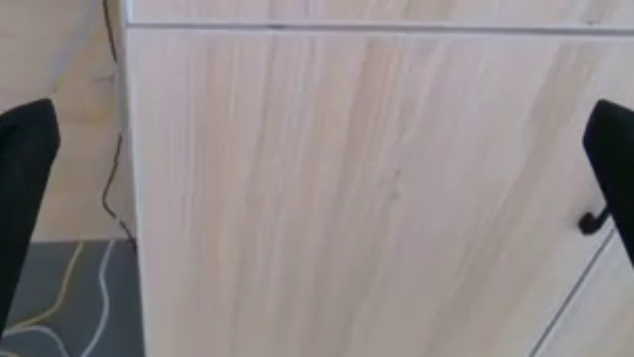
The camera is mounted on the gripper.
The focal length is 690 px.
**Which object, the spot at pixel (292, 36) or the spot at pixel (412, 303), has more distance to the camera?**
the spot at pixel (412, 303)

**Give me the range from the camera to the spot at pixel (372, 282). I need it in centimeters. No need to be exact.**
about 71 centimeters

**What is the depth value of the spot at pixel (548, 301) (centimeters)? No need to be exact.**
about 78 centimeters

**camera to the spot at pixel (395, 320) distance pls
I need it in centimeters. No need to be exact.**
about 77 centimeters

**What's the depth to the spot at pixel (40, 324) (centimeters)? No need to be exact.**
about 121 centimeters

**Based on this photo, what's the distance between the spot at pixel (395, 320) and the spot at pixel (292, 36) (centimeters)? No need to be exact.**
about 39 centimeters

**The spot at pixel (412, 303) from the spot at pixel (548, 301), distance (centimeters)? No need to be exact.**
about 16 centimeters

